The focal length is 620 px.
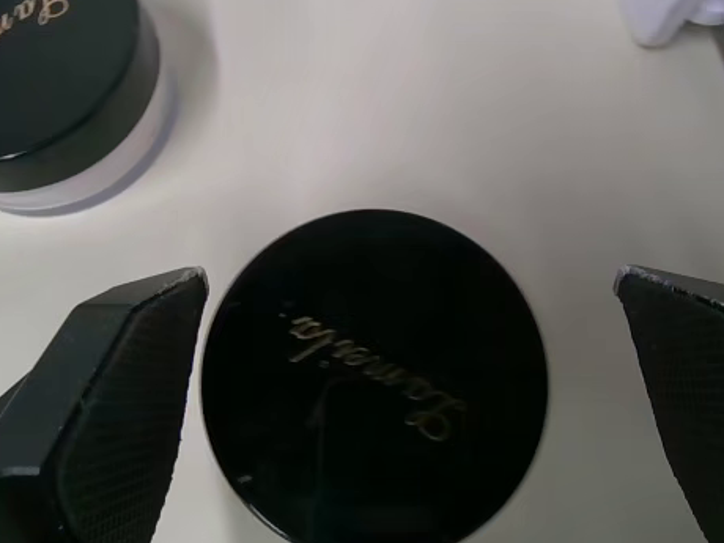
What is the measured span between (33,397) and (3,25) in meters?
0.087

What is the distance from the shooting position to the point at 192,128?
0.452 ft

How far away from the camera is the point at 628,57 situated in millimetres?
145

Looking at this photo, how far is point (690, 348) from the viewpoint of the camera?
3.18 inches

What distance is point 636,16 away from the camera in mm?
143

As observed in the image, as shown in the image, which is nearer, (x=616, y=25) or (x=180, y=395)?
(x=180, y=395)

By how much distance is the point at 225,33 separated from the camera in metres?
0.146

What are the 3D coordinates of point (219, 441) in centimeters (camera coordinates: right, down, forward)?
(-2.1, 2.5, 9.2)

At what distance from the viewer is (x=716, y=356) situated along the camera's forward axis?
0.075m

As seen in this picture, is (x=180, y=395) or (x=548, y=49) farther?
(x=548, y=49)

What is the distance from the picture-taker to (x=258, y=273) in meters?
0.101

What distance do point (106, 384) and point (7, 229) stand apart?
83mm

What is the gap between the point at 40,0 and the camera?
0.116 metres

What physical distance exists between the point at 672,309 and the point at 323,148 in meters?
0.081

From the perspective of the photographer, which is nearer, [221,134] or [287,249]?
[287,249]

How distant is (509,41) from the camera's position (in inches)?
5.79

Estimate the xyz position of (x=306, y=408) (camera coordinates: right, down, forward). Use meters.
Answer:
(-0.008, 0.020, 0.093)

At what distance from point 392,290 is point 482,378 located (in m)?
0.019

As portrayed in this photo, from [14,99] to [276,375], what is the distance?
7.1cm

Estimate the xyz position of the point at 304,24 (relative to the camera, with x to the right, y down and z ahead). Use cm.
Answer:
(-1.4, -6.0, 14.7)
